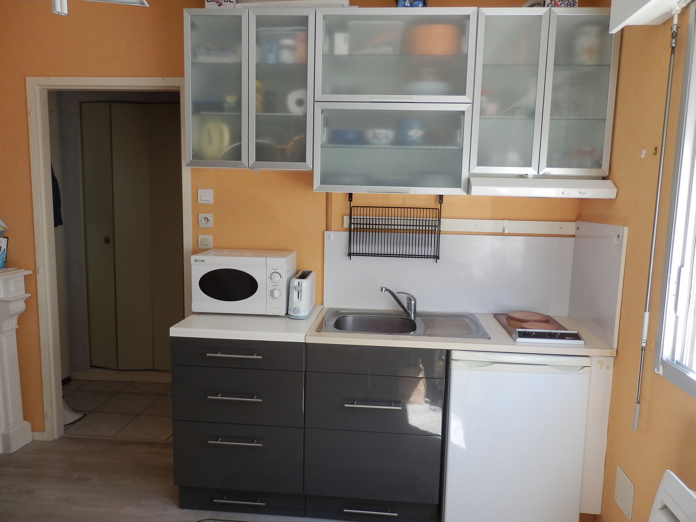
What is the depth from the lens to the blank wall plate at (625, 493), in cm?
197.6
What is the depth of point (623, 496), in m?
1.972
